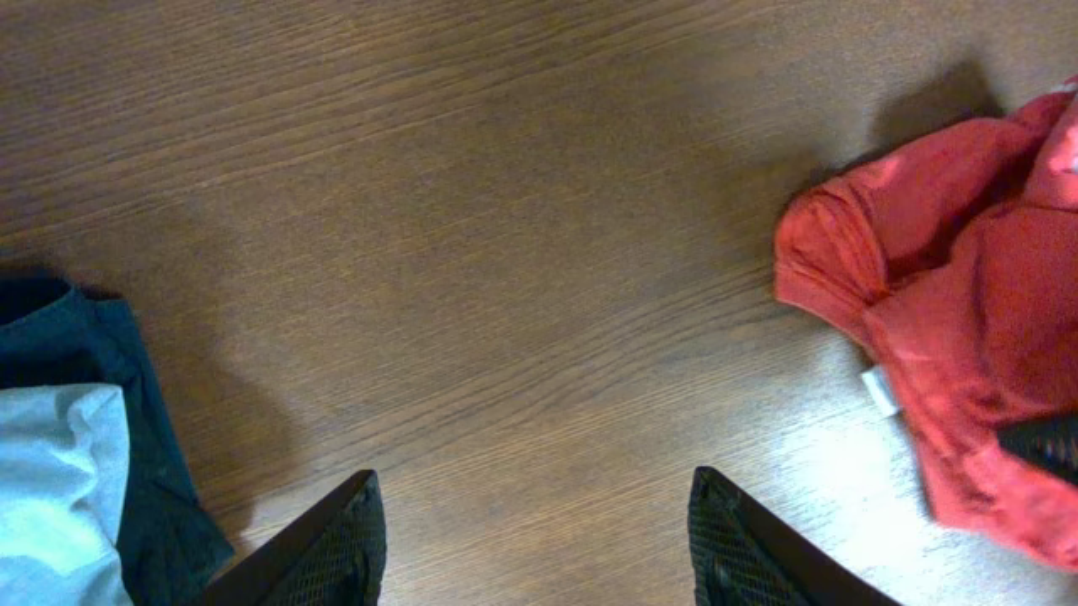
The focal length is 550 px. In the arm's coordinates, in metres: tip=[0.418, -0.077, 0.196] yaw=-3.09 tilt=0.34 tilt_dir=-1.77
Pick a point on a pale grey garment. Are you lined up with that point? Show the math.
Pale grey garment: at (64, 445)
Going straight down, the gripper lands at: (506, 319)
Error right in the picture ≈ -0.171 m
Error up in the picture ≈ -0.036 m
Picture right, in the arm's axes = (cos(yaw), sin(yaw)) = (cos(-3.09), sin(-3.09)) = (-0.999, -0.052)
Picture up, in the arm's axes = (-sin(yaw), cos(yaw)) = (0.052, -0.999)
Move = error right × picture right + error up × picture up = -0.171 × (-0.999, -0.052) + (-0.036) × (0.052, -0.999) = (0.169, 0.045) m
Goal = tip + move = (0.418, -0.077) + (0.169, 0.045) = (0.587, -0.032) m
Length of the move = √(0.169² + 0.045²) = 0.175 m
Lined up (within 0.02 m)? 0.175 ≥ 0.02, so no
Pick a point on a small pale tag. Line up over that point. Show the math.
Small pale tag: at (873, 377)
Going straight down, the gripper lands at: (506, 319)
Error right in the picture ≈ 0.206 m
Error up in the picture ≈ -0.033 m
Picture right, in the arm's axes = (cos(yaw), sin(yaw)) = (cos(-3.09), sin(-3.09)) = (-0.999, -0.052)
Picture up, in the arm's axes = (-sin(yaw), cos(yaw)) = (0.052, -0.999)
Move = error right × picture right + error up × picture up = 0.206 × (-0.999, -0.052) + (-0.033) × (0.052, -0.999) = (-0.208, 0.022) m
Goal = tip + move = (0.418, -0.077) + (-0.208, 0.022) = (0.210, -0.055) m
Length of the move = √((-0.208)² + 0.022²) = 0.209 m
Lined up already (within 0.02 m)? 0.209 ≥ 0.02, so no
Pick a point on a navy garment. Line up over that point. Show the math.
Navy garment: at (69, 335)
Going straight down, the gripper lands at: (506, 319)
Error right in the picture ≈ -0.198 m
Error up in the picture ≈ -0.002 m
Picture right, in the arm's axes = (cos(yaw), sin(yaw)) = (cos(-3.09), sin(-3.09)) = (-0.999, -0.052)
Picture up, in the arm's axes = (-sin(yaw), cos(yaw)) = (0.052, -0.999)
Move = error right × picture right + error up × picture up = -0.198 × (-0.999, -0.052) + (-0.002) × (0.052, -0.999) = (0.198, 0.012) m
Goal = tip + move = (0.418, -0.077) + (0.198, 0.012) = (0.616, -0.065) m
Length of the move = √(0.198² + 0.012²) = 0.198 m
Lined up already (within 0.02 m)? 0.198 ≥ 0.02, so no
